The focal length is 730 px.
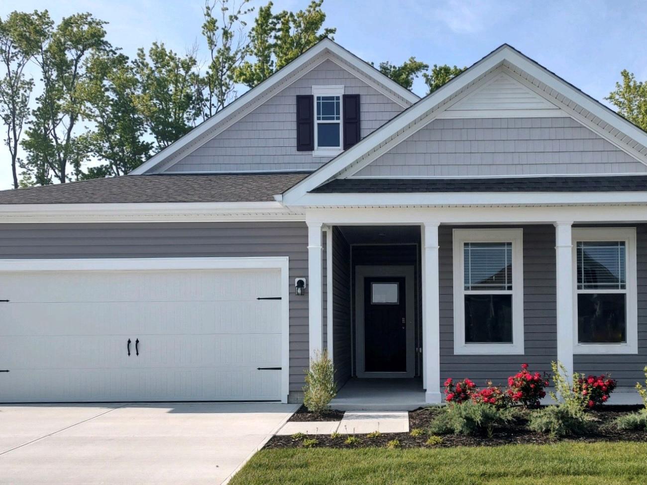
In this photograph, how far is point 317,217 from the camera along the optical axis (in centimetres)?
1046

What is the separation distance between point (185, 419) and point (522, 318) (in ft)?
18.2

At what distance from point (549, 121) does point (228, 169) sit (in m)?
6.72

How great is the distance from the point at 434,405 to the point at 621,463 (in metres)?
3.54

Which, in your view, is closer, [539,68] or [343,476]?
[343,476]

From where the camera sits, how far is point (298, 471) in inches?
254

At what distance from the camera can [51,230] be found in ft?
36.9

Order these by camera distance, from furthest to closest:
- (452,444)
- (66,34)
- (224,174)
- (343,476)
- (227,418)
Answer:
(66,34) → (224,174) → (227,418) → (452,444) → (343,476)

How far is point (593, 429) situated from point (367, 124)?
8.30 metres

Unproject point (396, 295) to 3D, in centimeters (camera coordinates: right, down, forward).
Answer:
(151, 111, 1514)

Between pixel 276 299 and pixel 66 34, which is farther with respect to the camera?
pixel 66 34

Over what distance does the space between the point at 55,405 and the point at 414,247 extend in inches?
299

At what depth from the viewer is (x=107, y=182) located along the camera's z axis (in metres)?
13.4

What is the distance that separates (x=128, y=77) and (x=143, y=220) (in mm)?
18450

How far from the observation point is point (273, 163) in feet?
48.4

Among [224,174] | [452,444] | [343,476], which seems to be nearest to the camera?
[343,476]

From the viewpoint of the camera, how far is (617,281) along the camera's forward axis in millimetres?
11791

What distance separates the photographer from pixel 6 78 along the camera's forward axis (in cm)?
2937

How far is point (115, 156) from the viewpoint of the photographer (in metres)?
28.7

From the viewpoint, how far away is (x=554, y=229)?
467 inches

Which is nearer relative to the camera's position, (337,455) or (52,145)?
(337,455)

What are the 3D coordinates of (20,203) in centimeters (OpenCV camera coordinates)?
(-465, -60, 1102)

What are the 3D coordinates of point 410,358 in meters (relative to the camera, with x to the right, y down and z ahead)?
(1.79, 2.39, 14.99)
